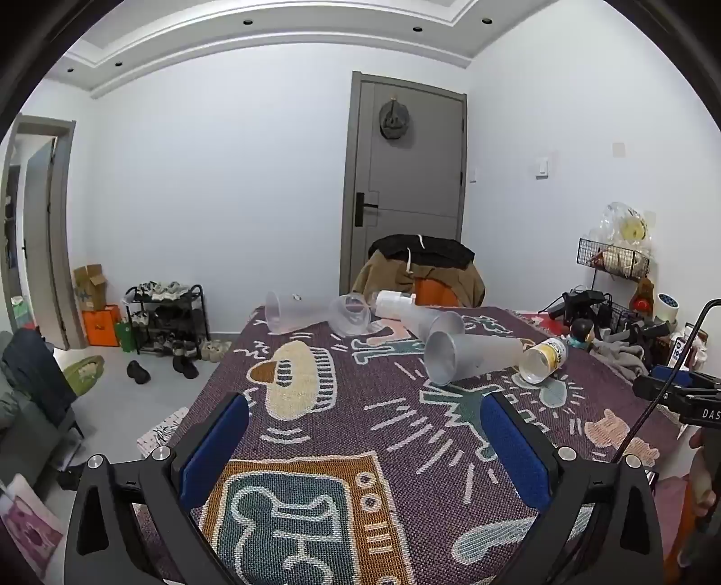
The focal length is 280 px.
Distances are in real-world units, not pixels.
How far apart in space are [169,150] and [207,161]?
0.363 m

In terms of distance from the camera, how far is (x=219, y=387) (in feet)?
1.189

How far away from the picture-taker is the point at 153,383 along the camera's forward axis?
1349 millimetres

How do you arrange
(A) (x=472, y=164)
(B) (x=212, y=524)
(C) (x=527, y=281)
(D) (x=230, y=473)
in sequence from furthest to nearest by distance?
(A) (x=472, y=164) > (C) (x=527, y=281) > (D) (x=230, y=473) > (B) (x=212, y=524)

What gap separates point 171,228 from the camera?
1.582m

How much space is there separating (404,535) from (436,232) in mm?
1947

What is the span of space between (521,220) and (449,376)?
49.29 inches

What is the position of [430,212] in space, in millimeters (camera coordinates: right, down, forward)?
(475, -712, 1836)

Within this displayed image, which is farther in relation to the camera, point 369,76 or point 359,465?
point 369,76

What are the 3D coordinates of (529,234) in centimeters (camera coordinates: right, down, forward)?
(85.0, -39.8, 119.2)

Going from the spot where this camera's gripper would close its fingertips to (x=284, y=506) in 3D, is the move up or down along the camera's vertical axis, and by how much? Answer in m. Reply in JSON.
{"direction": "down", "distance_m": 0.143}

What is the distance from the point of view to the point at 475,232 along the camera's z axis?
5.634 feet

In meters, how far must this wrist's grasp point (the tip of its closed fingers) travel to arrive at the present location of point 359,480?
0.172

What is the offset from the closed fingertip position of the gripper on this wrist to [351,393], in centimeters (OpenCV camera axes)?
(-1.6, 8.0, 25.4)

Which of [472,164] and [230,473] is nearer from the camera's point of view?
[230,473]

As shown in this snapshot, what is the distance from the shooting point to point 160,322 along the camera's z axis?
5.135 feet

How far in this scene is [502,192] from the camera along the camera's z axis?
137.2 cm

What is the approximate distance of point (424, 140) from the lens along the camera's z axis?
5.381 ft

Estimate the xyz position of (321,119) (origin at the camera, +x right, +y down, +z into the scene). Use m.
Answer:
(-0.273, -1.289, 1.509)

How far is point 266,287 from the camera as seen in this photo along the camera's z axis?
185.8cm

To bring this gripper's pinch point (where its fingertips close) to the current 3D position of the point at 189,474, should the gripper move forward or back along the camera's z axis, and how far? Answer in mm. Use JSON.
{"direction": "back", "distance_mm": 72}

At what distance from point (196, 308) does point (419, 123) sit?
6.700 ft

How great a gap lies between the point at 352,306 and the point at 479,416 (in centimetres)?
33.6

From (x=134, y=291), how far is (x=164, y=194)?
0.729 m

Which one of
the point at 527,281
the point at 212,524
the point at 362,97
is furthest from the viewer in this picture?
the point at 362,97

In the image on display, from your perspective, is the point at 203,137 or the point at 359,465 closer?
the point at 359,465

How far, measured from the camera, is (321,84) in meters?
1.406
